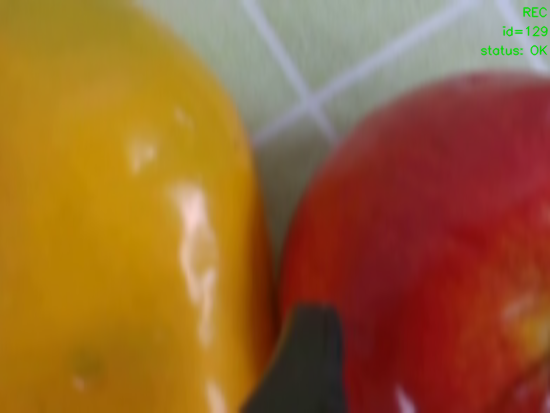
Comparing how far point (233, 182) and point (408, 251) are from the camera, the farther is point (233, 182).
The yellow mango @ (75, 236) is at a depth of 14.0 centimeters.
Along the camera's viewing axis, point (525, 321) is 13.1 centimeters out.
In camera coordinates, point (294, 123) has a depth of 19.0 centimeters.
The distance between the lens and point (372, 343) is 13.5 centimeters.
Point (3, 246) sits 14.1 centimeters from the camera.
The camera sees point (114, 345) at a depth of 14.2 centimeters.
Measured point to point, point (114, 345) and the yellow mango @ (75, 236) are 1.9 centimeters apart.
